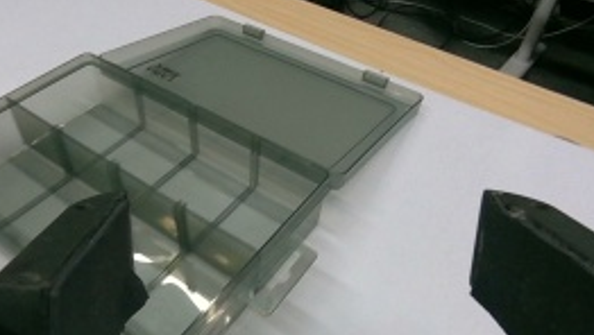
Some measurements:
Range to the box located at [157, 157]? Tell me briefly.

The range from the camera to the box located at [157, 157] is 31.9 cm.

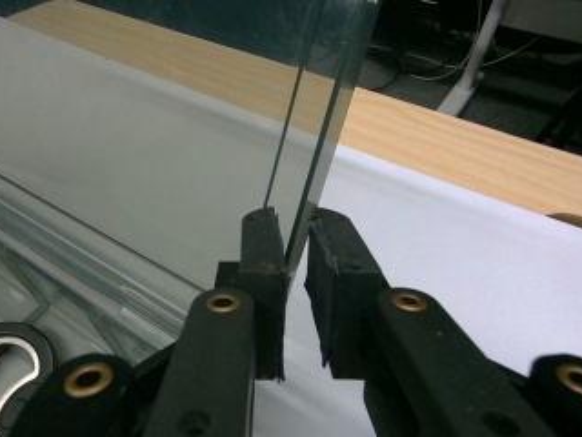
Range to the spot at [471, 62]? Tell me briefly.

The range from the camera to the spot at [471, 62] is 135.5 cm.

